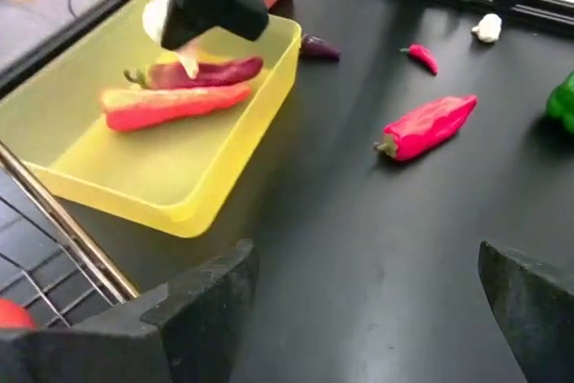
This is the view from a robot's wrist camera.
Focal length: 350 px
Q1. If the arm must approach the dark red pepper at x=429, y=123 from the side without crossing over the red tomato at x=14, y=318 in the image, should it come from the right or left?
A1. right

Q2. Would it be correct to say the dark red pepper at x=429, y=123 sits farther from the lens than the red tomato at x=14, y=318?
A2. yes

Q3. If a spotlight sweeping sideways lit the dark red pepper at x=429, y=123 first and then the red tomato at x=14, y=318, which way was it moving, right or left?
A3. left

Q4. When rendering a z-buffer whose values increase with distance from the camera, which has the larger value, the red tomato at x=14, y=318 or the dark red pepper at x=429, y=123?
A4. the dark red pepper

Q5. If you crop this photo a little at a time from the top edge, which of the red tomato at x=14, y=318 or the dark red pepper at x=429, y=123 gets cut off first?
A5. the dark red pepper

